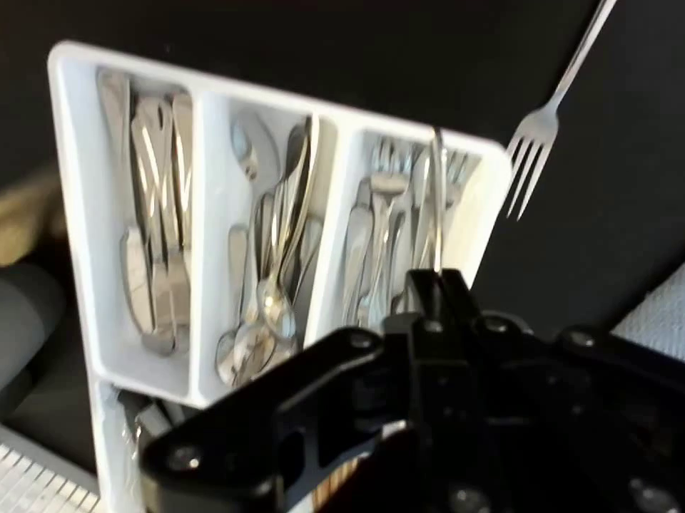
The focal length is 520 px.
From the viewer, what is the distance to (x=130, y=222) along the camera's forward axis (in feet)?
1.347

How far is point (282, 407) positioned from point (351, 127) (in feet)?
0.753

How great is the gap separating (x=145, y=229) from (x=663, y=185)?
14.30 inches

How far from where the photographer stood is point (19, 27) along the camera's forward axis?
0.363 m

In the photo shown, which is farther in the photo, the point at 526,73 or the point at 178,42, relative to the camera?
the point at 178,42

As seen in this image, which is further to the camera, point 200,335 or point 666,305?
point 200,335

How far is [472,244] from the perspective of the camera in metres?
0.352

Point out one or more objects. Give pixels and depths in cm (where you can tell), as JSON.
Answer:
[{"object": "spoon", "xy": [437, 204]}, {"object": "white tray", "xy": [207, 214], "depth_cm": 37.1}, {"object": "cutlery", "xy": [275, 306], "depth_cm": 40.9}]

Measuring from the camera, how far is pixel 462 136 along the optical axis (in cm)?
30.4

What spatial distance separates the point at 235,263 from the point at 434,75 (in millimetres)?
203

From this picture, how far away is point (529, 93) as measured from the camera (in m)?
0.315

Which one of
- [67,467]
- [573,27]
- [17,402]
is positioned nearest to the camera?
[573,27]

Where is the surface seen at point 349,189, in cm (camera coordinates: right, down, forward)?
(0.4, -4.5, 35.0)

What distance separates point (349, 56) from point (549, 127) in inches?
5.15

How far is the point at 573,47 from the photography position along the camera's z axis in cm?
29.8

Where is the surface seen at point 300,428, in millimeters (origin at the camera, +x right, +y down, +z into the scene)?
(-8, 33, 101)

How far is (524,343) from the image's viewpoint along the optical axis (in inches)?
4.76

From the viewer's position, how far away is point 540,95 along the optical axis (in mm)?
314
